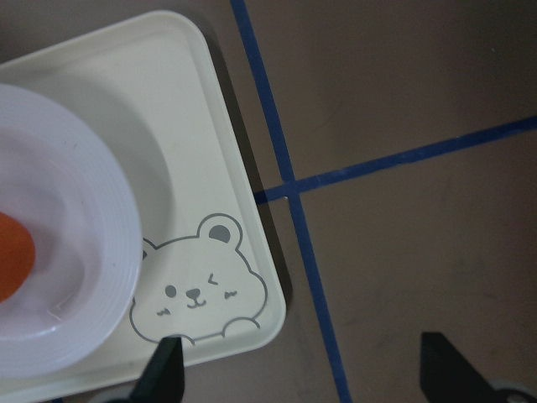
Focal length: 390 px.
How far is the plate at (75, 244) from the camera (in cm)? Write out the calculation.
True size: about 20.4 cm
Edge pixels: (70, 112), (70, 364)
Apparent size = 364 - 112 = 252 px
Depth = focal length * true size / apparent size = 390 * 20.4 / 252 = 31.6 cm
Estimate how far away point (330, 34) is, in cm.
28.4
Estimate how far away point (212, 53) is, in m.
0.290
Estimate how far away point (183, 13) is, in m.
0.287
